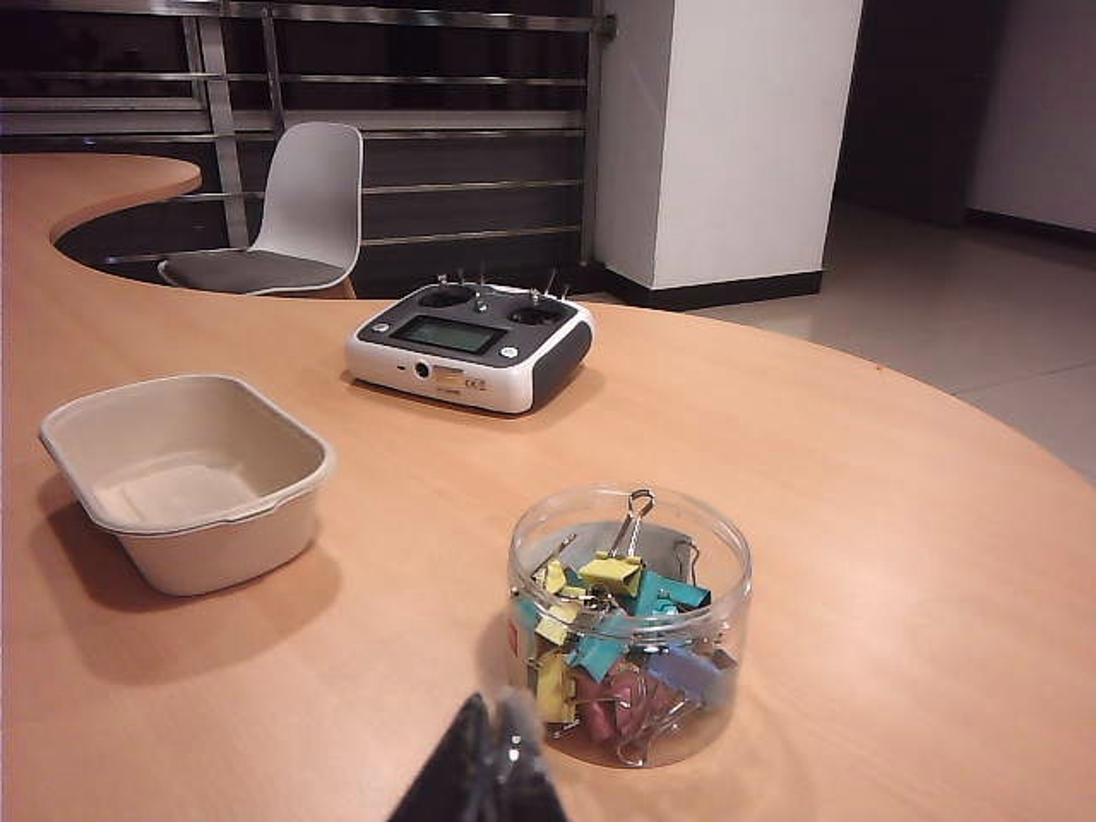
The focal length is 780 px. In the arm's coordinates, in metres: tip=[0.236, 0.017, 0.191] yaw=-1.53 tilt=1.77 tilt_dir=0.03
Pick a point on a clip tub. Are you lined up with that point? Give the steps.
Clip tub: pixel (631, 624)
Where the gripper would land, going straight down: below the image
Offset right in the image: about 0.027 m
Offset up in the image: about 0.157 m
Image right, in the arm's axes = (cos(yaw), sin(yaw)) = (cos(-1.53), sin(-1.53)) = (0.041, -0.999)
Image up, in the arm's axes = (-sin(yaw), cos(yaw)) = (0.999, 0.041)
Move = offset right * image right + offset up * image up = 0.027 * (0.041, -0.999) + 0.157 * (0.999, 0.041) = (0.158, -0.021) m
Goal = tip + move = (0.236, 0.017) + (0.158, -0.021) = (0.394, -0.004) m
Length of the move = sqrt(0.158^2 + (-0.021)^2) = 0.159 m
Lined up (within 0.02 m)? 0.159 >= 0.02, so no
